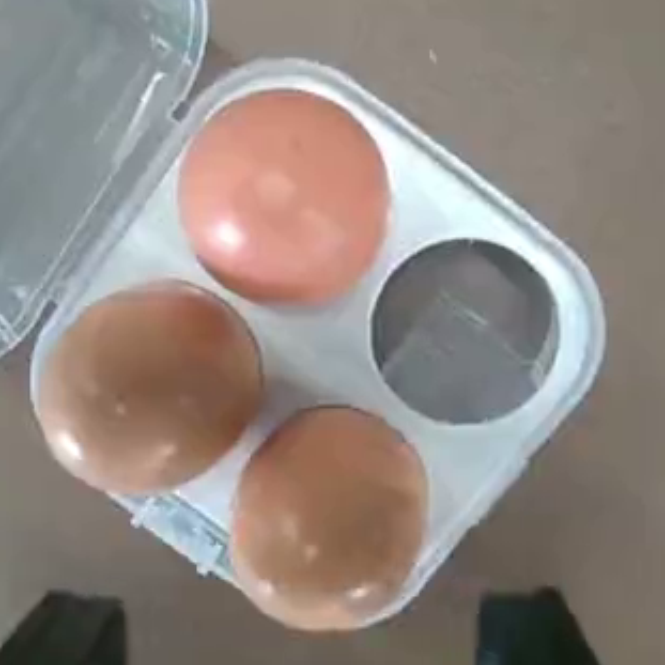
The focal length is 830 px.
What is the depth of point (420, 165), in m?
0.173
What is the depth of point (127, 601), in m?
0.227
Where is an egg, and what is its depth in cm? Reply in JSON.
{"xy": [283, 189], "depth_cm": 14.9}
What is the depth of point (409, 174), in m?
0.173
